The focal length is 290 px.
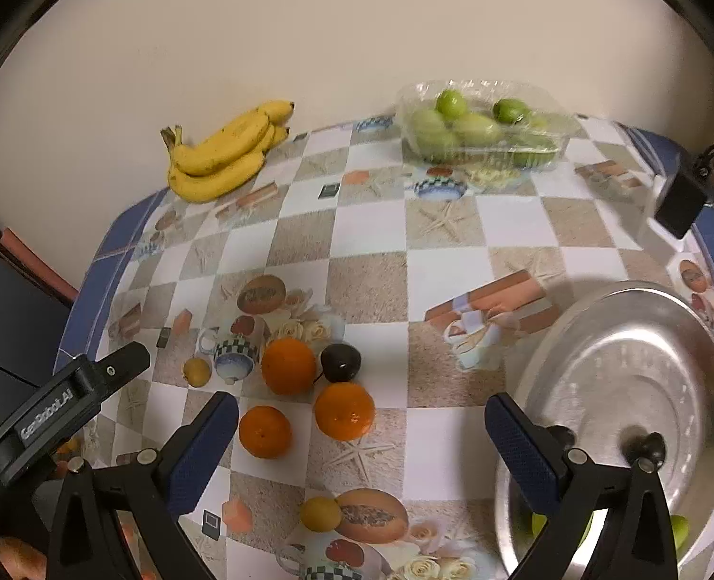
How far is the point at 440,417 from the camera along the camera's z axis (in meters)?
0.167

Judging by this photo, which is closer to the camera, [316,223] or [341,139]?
[316,223]

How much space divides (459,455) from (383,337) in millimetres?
97

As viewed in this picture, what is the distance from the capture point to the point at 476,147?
0.797ft

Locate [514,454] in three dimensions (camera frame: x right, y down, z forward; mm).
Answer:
(52, 53, 74)

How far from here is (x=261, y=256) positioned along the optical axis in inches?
10.99

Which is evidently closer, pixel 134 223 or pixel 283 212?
pixel 283 212

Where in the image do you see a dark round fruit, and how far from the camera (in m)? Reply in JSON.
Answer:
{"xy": [341, 362], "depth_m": 0.186}

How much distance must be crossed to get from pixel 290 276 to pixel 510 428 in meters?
0.215

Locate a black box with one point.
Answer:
(682,201)

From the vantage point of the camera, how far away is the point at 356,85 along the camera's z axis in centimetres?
33.5

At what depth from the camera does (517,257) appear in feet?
0.675

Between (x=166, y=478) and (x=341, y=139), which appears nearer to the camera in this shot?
(x=166, y=478)

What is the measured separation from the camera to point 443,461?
0.152 meters

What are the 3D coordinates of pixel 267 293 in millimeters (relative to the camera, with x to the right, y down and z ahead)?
(-80, 3, 254)

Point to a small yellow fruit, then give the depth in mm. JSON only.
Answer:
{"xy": [197, 372], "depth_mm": 213}

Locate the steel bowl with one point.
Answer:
[684, 317]

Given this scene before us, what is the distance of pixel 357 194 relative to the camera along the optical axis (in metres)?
0.285

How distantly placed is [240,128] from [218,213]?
4.75 inches

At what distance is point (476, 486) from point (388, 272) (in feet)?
0.551

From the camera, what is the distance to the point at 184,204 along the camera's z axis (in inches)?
16.02
